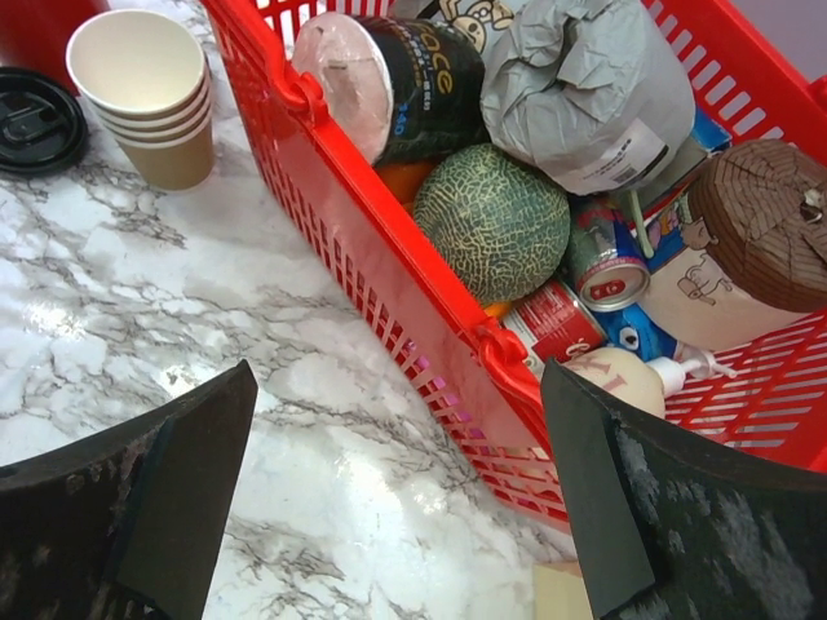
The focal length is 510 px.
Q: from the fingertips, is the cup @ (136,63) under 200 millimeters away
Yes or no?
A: no
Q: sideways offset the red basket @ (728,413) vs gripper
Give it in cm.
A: The left/right gap between the gripper fingers and the red basket @ (728,413) measures 21.9 centimeters to the right.
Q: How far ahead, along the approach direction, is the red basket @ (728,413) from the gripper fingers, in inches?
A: In the gripper's forward direction, the gap from the tips to the red basket @ (728,413) measures 3.4 inches.
